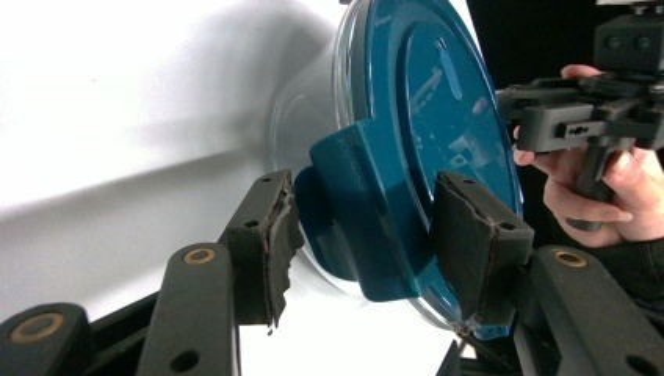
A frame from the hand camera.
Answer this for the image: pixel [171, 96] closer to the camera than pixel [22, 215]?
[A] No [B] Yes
[A] No

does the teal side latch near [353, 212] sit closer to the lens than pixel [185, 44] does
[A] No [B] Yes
[B] Yes

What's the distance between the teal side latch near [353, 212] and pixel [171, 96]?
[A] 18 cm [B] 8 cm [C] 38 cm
[B] 8 cm

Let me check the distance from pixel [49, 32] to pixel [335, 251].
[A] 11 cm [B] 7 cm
[A] 11 cm

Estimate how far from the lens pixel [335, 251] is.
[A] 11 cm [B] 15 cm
[A] 11 cm

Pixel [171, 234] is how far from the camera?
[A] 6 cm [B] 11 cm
[B] 11 cm

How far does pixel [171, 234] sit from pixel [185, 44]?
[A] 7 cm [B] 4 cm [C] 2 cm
[A] 7 cm

